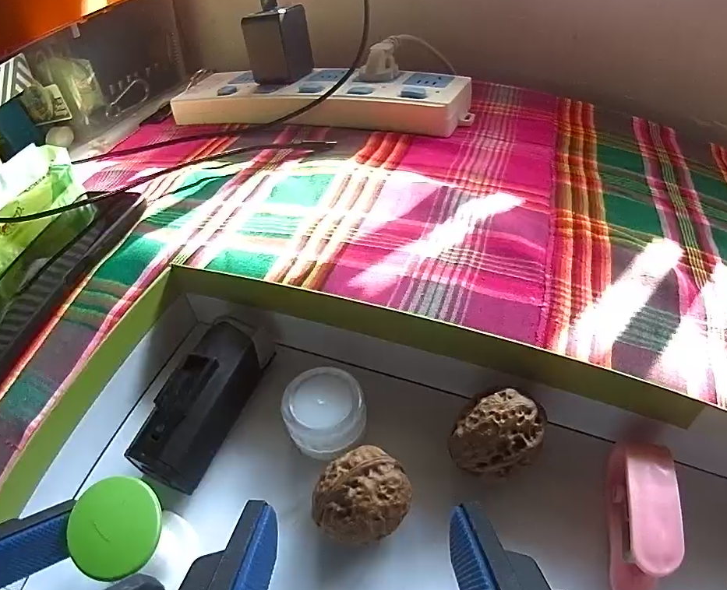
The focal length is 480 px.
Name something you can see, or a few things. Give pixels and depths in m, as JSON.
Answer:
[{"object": "pink clip", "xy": [644, 518], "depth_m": 0.105}, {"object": "walnut", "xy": [361, 494], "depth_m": 0.120}, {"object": "power strip", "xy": [375, 110], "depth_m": 0.327}, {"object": "green-lidded jar", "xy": [115, 529], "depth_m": 0.109}, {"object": "black charger", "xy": [199, 409], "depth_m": 0.151}, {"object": "small white jar", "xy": [324, 412], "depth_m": 0.147}]

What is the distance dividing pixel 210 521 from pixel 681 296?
0.747 ft

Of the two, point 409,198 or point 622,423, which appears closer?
point 622,423

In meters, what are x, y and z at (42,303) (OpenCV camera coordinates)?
(-0.176, -0.004, 0.223)

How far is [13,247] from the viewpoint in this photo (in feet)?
0.871

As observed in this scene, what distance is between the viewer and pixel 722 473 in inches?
5.06

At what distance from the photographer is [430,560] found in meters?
0.125

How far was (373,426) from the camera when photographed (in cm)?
16.1

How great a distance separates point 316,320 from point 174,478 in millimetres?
74

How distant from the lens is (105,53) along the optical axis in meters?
0.413

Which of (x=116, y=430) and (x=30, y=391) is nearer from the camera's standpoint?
(x=116, y=430)

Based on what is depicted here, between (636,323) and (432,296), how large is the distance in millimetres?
93

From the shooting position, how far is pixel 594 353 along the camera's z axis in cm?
17.8

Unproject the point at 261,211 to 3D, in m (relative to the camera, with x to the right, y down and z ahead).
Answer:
(-0.058, -0.049, 0.270)

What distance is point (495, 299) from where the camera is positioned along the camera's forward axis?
0.203 metres

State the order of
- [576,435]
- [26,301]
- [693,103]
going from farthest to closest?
1. [693,103]
2. [26,301]
3. [576,435]

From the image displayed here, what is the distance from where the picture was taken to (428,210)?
0.828 ft

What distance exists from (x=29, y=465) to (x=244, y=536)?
0.312 ft
